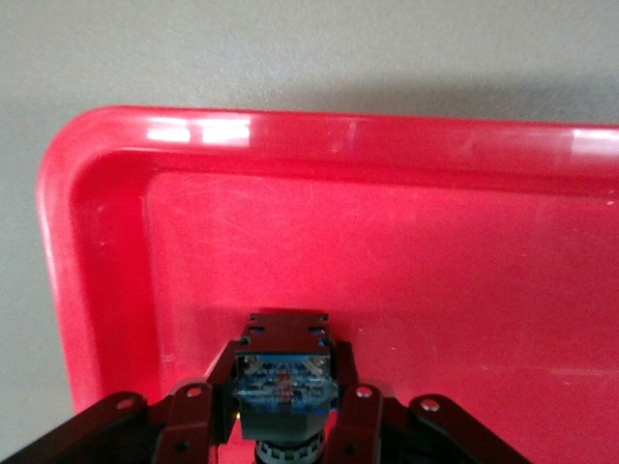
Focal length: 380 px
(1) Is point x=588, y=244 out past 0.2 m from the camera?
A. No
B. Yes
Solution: A
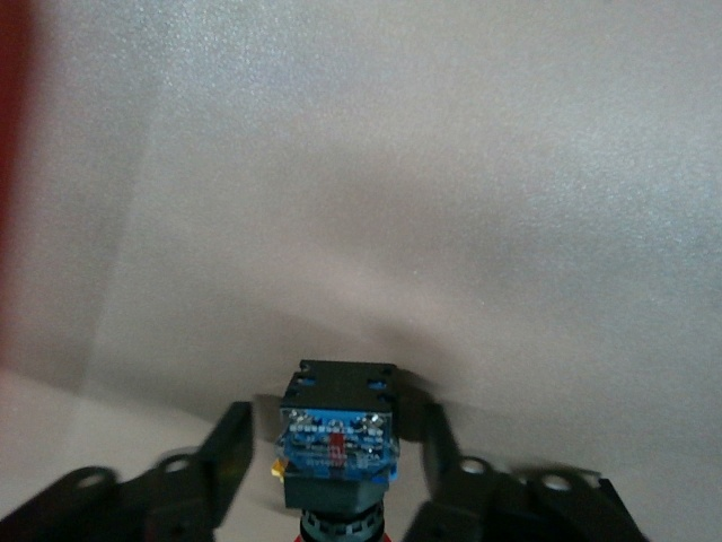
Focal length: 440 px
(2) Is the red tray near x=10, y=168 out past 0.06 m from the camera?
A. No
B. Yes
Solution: B
